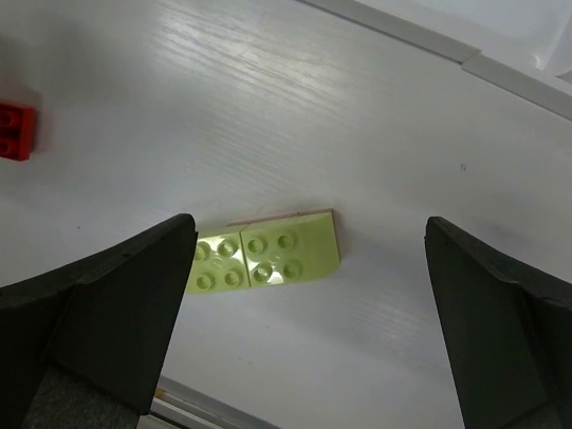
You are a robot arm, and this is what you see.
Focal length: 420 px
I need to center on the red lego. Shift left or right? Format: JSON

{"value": "left"}

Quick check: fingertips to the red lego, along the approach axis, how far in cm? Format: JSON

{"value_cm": 9.1}

